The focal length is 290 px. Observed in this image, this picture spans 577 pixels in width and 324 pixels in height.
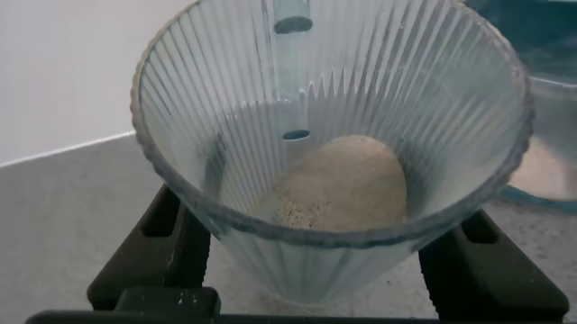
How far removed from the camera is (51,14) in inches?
11.09

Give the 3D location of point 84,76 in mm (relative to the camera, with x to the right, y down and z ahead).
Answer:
(-235, -99, 341)

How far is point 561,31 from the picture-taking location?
27.8 cm

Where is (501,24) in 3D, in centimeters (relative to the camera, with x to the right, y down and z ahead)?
(22.2, -13.9, 29.2)

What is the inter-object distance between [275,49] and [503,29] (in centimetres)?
29.8

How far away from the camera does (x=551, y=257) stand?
0.235m

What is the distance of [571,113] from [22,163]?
27.91 inches

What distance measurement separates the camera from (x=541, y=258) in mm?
237

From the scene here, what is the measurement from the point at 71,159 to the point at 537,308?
519mm

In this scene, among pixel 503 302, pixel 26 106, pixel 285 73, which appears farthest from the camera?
pixel 26 106

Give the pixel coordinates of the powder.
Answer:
(347, 184)

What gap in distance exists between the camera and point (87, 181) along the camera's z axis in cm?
39.7

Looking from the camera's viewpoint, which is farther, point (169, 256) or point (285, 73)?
point (285, 73)

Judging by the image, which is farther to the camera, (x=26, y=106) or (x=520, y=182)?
(x=26, y=106)

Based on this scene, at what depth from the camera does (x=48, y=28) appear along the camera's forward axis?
29.2 cm

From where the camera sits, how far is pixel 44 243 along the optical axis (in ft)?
1.186

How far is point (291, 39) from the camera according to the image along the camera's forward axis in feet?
0.404

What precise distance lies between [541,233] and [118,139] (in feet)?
1.654
